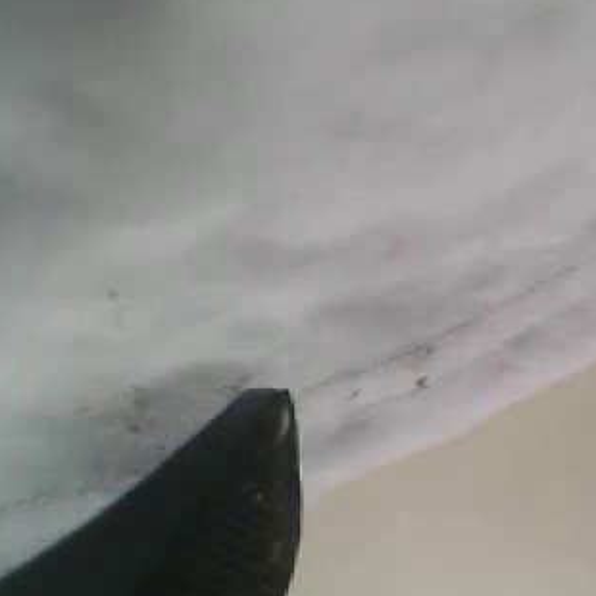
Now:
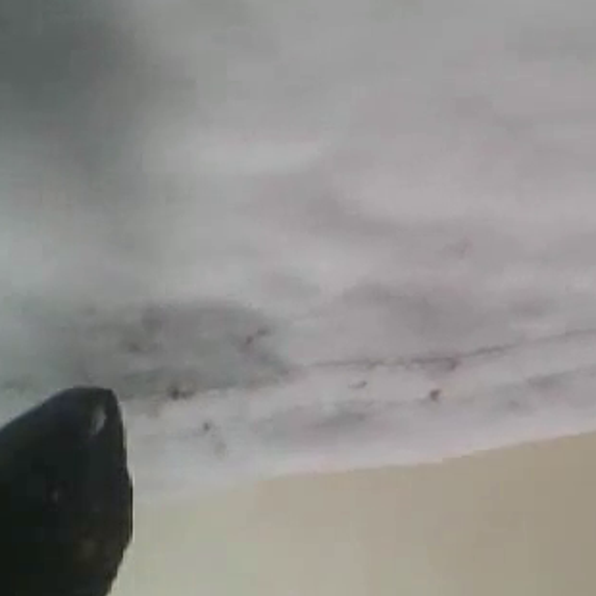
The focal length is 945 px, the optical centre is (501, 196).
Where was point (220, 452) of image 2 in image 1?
hidden
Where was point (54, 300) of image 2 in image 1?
[52, 409]
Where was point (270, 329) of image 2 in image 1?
[251, 374]
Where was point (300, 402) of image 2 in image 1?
[305, 428]
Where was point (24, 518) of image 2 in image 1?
on the gripper
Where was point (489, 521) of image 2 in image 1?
[521, 479]
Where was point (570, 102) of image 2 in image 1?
[443, 85]
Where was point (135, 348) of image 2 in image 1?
[139, 428]
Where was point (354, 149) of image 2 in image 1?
[263, 192]
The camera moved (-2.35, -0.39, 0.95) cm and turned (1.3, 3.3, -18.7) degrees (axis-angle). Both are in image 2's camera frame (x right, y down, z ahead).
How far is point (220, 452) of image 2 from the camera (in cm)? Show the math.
Same point in image 1: hidden, so can't triangulate
Estimated depth: about 15.8 cm
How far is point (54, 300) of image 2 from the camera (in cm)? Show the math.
Same point in image 1: (52, 409)
Lens distortion: small
With the camera's turn undone = (52, 409) rotated by (-1.3, -3.3, 18.7) degrees = (-68, 268)
Parallax in x = -68 - 54 = -122 px
Pixels from centre = -68 - 501 = -569 px
Depth = (focal length * move right - pixels from centre * move ahead) / parallax = (945 * (-2.35) - (-569) * 0.95) / (-122) = (-2220.75 - (-540.55)) / (-122) = -1680.2 / (-122) = 13.8 cm
